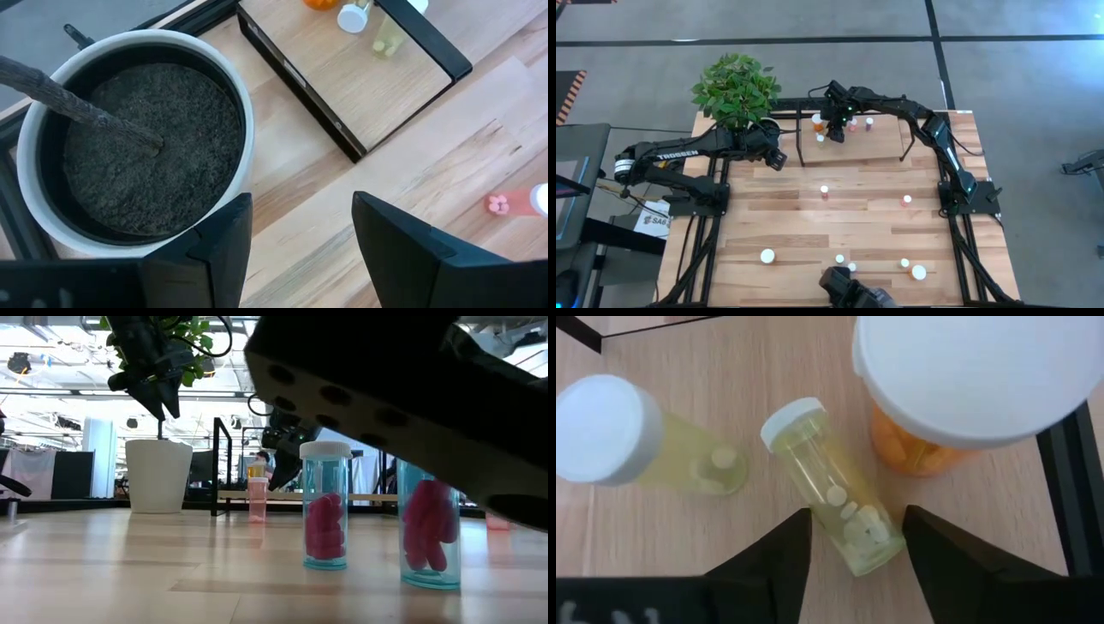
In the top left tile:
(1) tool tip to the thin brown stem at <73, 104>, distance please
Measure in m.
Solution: It measures 0.098 meters.
